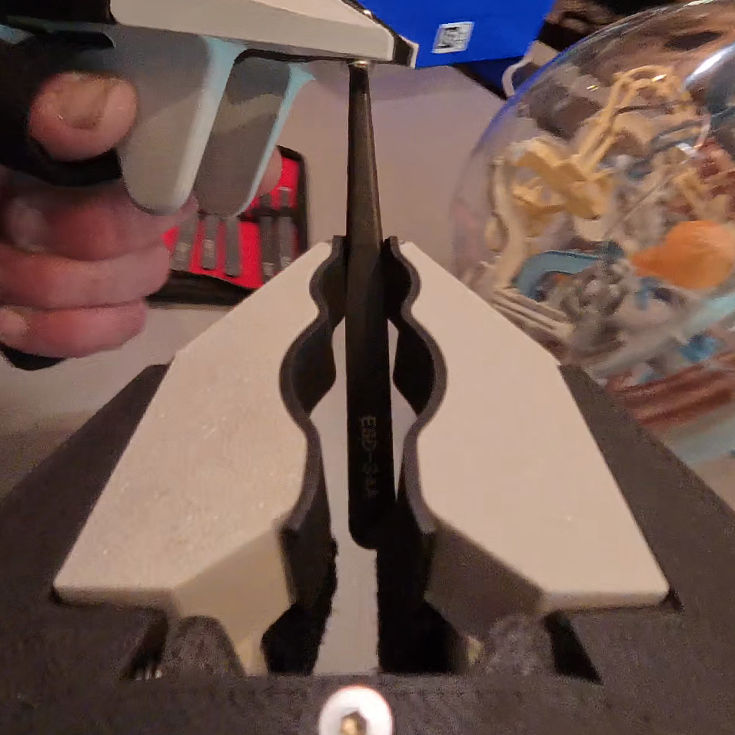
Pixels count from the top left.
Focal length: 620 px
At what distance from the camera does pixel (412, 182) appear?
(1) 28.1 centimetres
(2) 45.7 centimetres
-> 2
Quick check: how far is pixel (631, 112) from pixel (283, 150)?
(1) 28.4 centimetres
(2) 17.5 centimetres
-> 1
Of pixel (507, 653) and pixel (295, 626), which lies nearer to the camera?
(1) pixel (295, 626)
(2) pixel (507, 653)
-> 2
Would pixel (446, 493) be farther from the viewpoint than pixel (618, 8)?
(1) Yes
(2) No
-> 2
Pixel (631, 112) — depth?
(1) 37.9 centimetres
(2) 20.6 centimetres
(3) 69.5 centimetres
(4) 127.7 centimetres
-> 2
